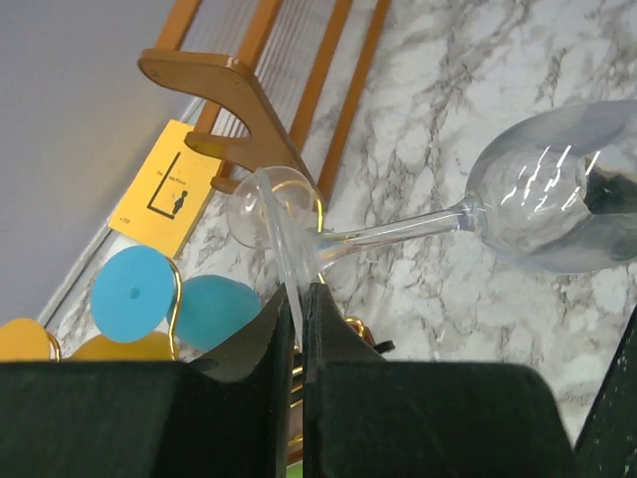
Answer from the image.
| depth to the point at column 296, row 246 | 138 millimetres |
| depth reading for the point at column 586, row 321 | 462 millimetres |
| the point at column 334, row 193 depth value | 586 millimetres |
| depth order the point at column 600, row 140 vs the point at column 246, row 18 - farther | the point at column 246, row 18 |
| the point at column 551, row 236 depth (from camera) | 146 millimetres |
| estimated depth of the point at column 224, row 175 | 611 millimetres |
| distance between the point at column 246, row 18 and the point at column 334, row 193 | 285 millimetres |
